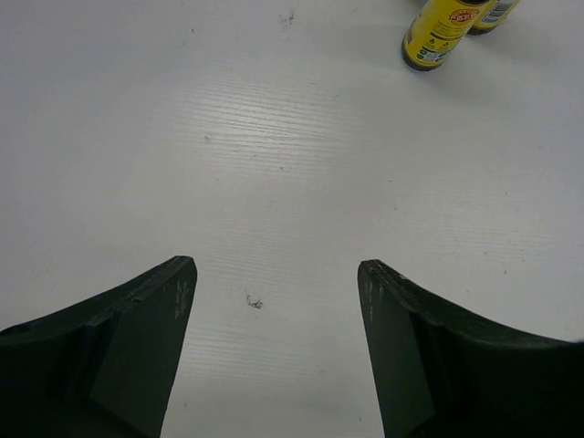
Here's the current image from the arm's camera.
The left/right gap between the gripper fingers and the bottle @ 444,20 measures 12.0 cm to the right.
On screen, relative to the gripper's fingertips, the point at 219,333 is lower.
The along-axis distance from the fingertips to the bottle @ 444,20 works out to 20.0 cm.
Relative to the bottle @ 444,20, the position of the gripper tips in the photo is lower.
